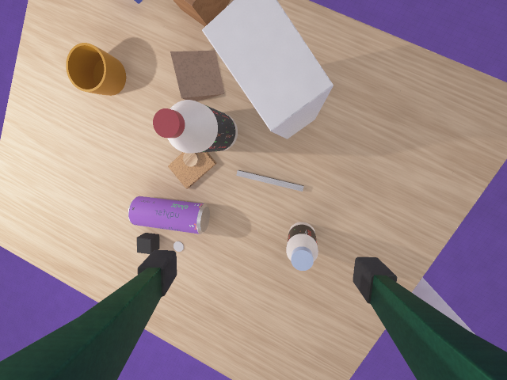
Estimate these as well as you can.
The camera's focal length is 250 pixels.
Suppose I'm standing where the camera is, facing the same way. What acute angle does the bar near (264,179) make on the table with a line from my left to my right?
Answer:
12 degrees
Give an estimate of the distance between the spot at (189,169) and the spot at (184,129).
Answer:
7 inches
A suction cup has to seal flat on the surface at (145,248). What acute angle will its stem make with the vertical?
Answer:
0 degrees
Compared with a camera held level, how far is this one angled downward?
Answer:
76 degrees
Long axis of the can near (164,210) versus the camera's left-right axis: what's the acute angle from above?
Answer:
4 degrees
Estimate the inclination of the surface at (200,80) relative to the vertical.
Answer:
54 degrees
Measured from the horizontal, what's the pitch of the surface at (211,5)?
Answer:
90 degrees
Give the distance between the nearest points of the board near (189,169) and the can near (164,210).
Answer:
1 inch
